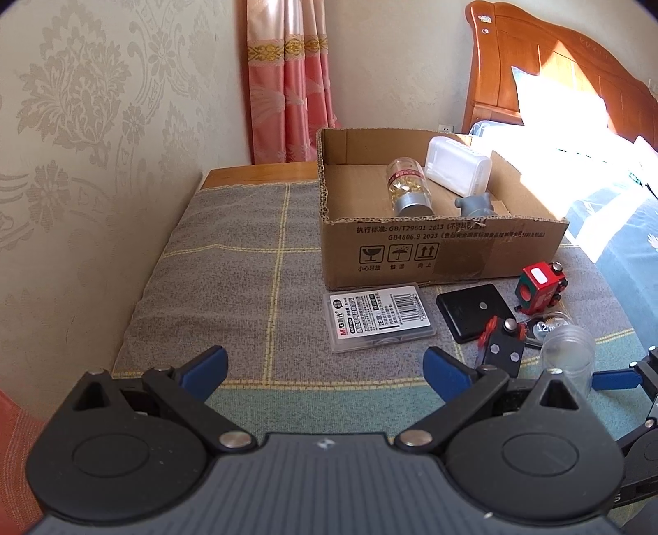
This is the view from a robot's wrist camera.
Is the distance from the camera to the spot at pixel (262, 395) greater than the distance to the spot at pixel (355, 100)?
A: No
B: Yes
A: No
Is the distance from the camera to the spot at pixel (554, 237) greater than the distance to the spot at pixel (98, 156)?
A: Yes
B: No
A: Yes
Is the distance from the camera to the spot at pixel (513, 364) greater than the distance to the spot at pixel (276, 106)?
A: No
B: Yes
A: No
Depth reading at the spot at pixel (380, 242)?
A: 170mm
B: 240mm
B: 240mm
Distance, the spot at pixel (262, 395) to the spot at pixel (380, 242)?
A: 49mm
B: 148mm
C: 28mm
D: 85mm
B: 148mm
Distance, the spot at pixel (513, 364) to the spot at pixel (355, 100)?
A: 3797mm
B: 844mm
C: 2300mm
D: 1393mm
D: 1393mm
